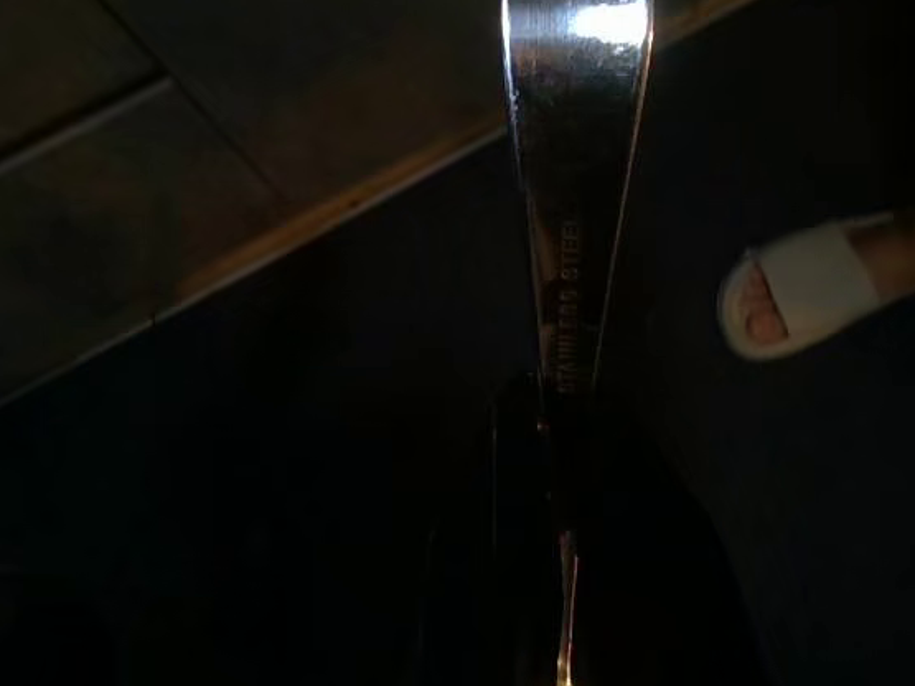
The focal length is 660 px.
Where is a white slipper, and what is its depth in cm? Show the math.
Pixel: (821, 289)
Edges: (791, 234), (832, 335)
Span in the image = √((832 − 791)² + (335 − 234)²) = 109 px
Physical span ≈ 10.9 cm
Depth = focal length × physical span / span in the image = 660 × 10.9 / 109 = 66.0 cm
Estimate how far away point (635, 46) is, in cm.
7.2
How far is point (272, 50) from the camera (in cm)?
45.7
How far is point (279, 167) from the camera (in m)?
0.58
